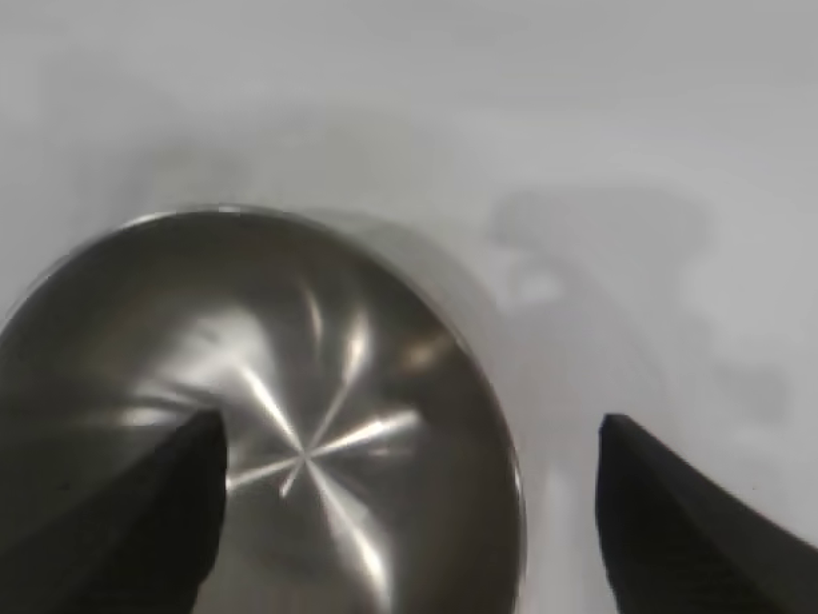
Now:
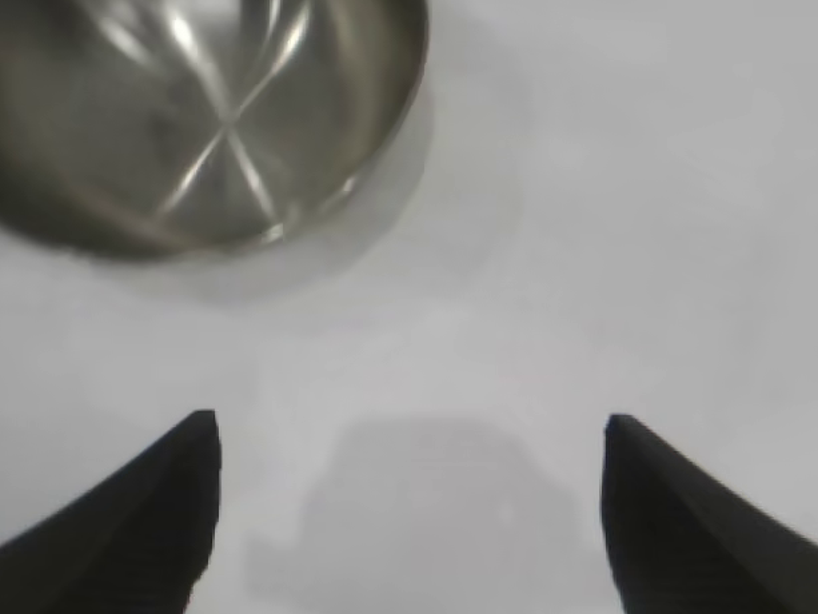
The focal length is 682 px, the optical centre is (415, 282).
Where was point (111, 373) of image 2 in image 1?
out of view
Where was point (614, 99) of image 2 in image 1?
[644, 394]
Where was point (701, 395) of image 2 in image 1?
out of view
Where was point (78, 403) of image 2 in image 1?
out of view
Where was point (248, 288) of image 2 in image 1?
out of view
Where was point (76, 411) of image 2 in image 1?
out of view
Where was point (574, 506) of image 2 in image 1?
out of view
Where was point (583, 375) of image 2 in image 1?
out of view
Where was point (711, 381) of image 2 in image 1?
out of view
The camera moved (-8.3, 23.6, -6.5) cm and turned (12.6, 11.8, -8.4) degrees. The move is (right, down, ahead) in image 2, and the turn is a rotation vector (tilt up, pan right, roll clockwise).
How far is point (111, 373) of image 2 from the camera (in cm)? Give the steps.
In image 1: out of view, so can't triangulate
Depth by eye ≈ 34.2 cm
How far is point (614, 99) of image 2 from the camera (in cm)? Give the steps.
In image 1: (644, 394)
Lens distortion: small
Without the rotation = (644, 394) rotated by (-12.6, -11.8, 8.4) degrees = (476, 571)
Disparity in y = 571 - 99 = 472 px
Pixels from centre = 571 - 282 = 289 px
Depth = (focal length × move down - pixels from centre × move ahead) / disparity = (682 × 23.6 - 289 × (-6.5)) / 472 = (16095.2 - (-1878.5)) / 472 = 17973.7 / 472 = 38.1 cm
